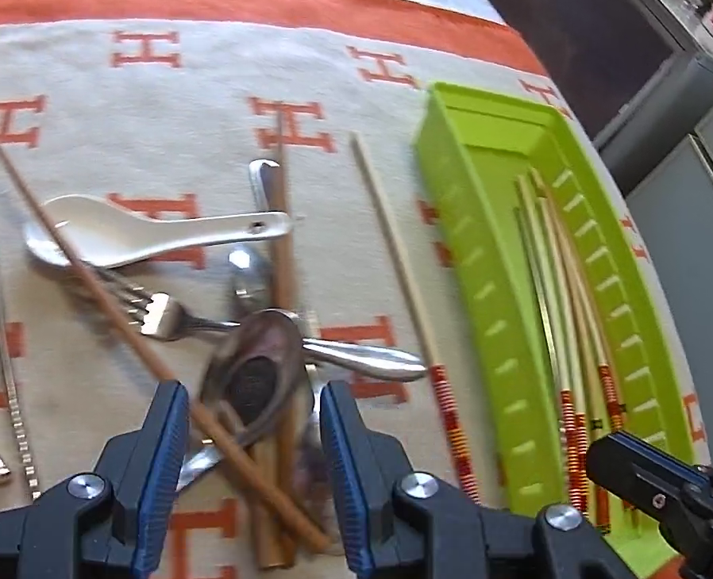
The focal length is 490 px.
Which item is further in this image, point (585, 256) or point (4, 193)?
point (585, 256)

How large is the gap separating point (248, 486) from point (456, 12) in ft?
1.50

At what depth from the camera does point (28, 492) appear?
0.15 metres

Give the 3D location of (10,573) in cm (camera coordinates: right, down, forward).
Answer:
(-5.4, 5.0, 5.6)

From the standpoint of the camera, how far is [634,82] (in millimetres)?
655

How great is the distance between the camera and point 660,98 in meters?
0.62

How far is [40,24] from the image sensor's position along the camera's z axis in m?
0.26

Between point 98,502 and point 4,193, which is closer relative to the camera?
point 98,502

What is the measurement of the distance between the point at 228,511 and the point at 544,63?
37.22 inches

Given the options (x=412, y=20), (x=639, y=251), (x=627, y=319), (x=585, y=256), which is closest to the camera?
(x=627, y=319)

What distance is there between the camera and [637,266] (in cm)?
26.8

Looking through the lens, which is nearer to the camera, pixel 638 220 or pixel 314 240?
pixel 314 240

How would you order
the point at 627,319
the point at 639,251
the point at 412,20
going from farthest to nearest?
the point at 412,20
the point at 639,251
the point at 627,319

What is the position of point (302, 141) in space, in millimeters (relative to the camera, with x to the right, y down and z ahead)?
(-30, -88, 279)

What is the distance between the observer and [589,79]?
746mm

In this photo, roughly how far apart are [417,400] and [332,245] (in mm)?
90

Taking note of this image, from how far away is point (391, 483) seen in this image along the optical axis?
0.279ft

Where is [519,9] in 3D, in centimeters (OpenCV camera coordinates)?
(37.7, -57.5, 87.8)

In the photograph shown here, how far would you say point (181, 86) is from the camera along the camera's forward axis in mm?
268

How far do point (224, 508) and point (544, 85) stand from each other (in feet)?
1.46

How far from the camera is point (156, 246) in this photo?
0.680ft

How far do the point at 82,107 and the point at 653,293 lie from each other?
0.42 metres

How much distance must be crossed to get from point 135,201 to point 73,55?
0.13 meters
